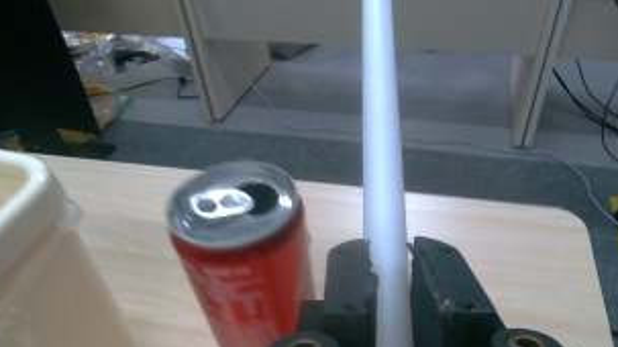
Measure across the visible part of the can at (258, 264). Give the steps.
Real span ≈ 5.0 cm
Edges: (196, 293), (306, 243)
Span in the image = √((306 − 196)² + (293 − 243)²) = 121 px
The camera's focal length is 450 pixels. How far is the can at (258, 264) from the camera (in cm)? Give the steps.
Depth = focal length × real span / span in the image = 450 × 5.0 / 121 = 18.6 cm
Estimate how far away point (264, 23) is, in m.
1.50
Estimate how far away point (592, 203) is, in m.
1.37
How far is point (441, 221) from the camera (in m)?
0.39
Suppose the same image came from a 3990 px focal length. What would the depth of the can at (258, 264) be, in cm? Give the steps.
Depth = focal length × real span / span in the image = 3990 × 5.0 / 121 = 164.9 cm
